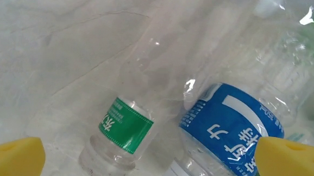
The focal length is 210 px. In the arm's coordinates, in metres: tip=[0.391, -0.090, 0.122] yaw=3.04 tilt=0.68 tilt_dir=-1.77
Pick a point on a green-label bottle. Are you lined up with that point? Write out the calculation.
Green-label bottle: pixel (125, 124)
Where the gripper would land if lowered vertically: (142, 137)
Offset right in the picture ≈ -0.012 m
Offset up in the picture ≈ 0.008 m
Picture right, in the arm's axes = (cos(yaw), sin(yaw)) = (cos(3.04), sin(3.04)) = (-0.995, 0.101)
Picture up, in the arm's axes = (-sin(yaw), cos(yaw)) = (-0.101, -0.995)
Move = offset right * picture right + offset up * picture up = -0.012 * (-0.995, 0.101) + 0.008 * (-0.101, -0.995) = (0.011, -0.009) m
Goal = tip + move = (0.391, -0.090) + (0.011, -0.009) = (0.402, -0.099) m
Length of the move = sqrt(0.011^2 + (-0.009)^2) = 0.014 m
Lined up (within 0.02 m)? 0.014 < 0.02, so yes
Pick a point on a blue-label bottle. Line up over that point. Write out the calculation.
Blue-label bottle: pixel (232, 135)
Where the gripper would land if lowered vertically: (142, 137)
Offset right in the picture ≈ 0.057 m
Offset up in the picture ≈ 0.001 m
Picture right, in the arm's axes = (cos(yaw), sin(yaw)) = (cos(3.04), sin(3.04)) = (-0.995, 0.101)
Picture up, in the arm's axes = (-sin(yaw), cos(yaw)) = (-0.101, -0.995)
Move = offset right * picture right + offset up * picture up = 0.057 * (-0.995, 0.101) + 0.001 * (-0.101, -0.995) = (-0.057, 0.005) m
Goal = tip + move = (0.391, -0.090) + (-0.057, 0.005) = (0.334, -0.085) m
Length of the move = sqrt((-0.057)^2 + 0.005^2) = 0.057 m
Lined up before the move (within 0.02 m)? 0.057 >= 0.02, so no
